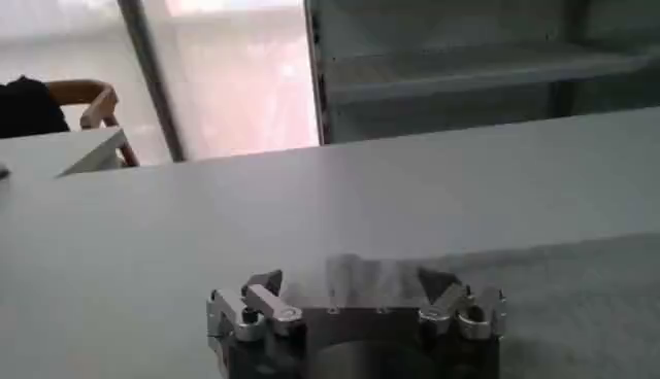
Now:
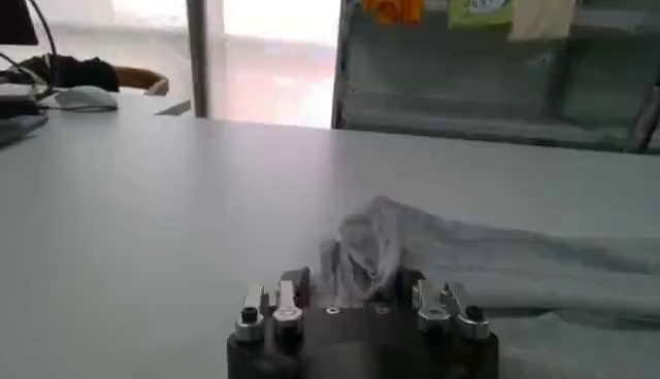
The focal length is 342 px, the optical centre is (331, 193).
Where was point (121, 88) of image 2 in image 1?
[62, 107]
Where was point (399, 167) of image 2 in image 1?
[450, 221]
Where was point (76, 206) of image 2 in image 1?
out of view
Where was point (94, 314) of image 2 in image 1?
out of view
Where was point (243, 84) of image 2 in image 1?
[205, 75]
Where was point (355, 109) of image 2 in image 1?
[340, 87]
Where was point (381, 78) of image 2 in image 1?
[363, 38]
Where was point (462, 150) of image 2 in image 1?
[523, 150]
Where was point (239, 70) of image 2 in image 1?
[196, 59]
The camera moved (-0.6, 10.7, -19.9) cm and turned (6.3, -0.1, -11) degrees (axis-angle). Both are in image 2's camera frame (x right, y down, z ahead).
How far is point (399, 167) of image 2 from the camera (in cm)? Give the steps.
In image 1: (450, 221)
Lens distortion: small
Corrected for the turn = (450, 221) rotated by (-6.3, 0.1, 11) degrees = (442, 282)
Parallax in y = 282 − 167 = 115 px
Pixels from centre = 282 − 193 = 89 px
Depth = (focal length × move down − pixels from centre × move ahead) ÷ parallax = (342 × 10.7 − 89 × (-19.9)) ÷ 115 = (3659.4 − (-1771.1)) ÷ 115 = 5430.5 ÷ 115 = 47.2 cm
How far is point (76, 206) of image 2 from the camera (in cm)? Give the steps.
In image 1: out of view, so can't triangulate
Depth ≈ 30.2 cm
